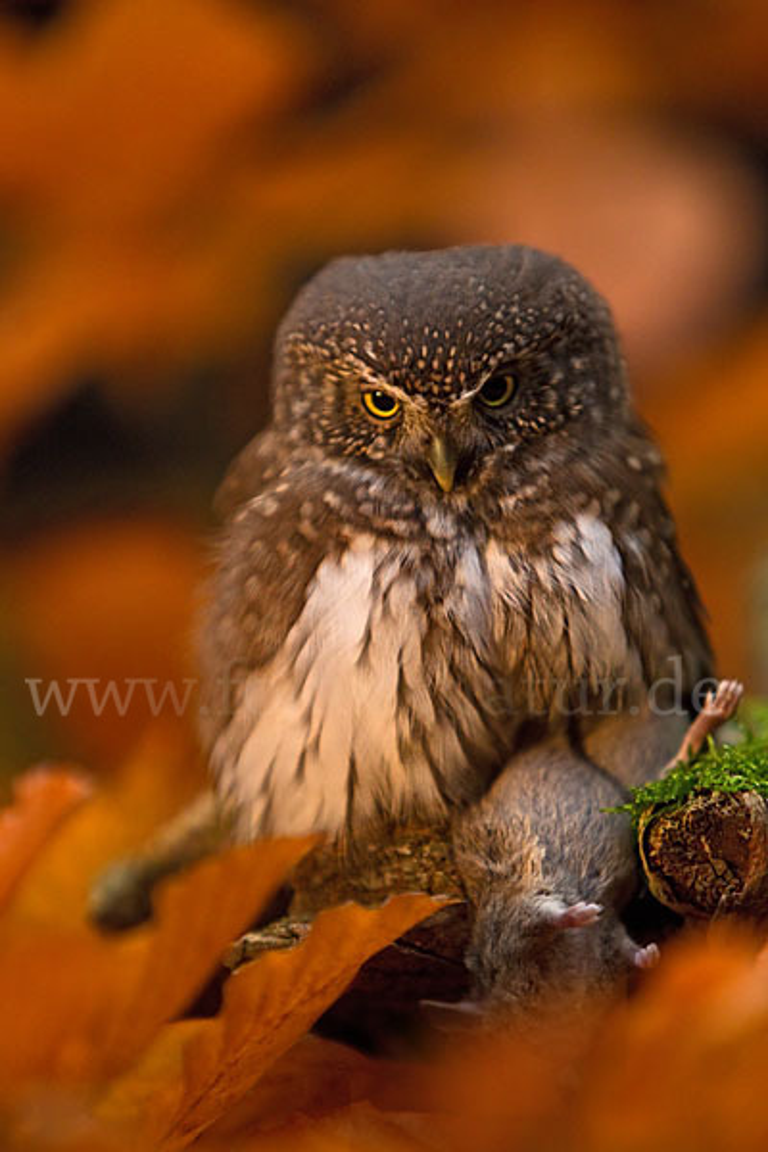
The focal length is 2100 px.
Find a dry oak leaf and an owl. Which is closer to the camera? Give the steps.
Dry oak leaf: at (254, 1022), depth ≈ 39.3 cm
Owl: at (444, 552), depth ≈ 52.1 cm
Compare the depths: 39.3 < 52.1
Closer: dry oak leaf
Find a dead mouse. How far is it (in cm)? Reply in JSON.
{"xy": [553, 878], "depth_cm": 46.9}
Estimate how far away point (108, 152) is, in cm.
68.0
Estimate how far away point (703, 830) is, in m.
0.43
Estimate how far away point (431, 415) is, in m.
0.51
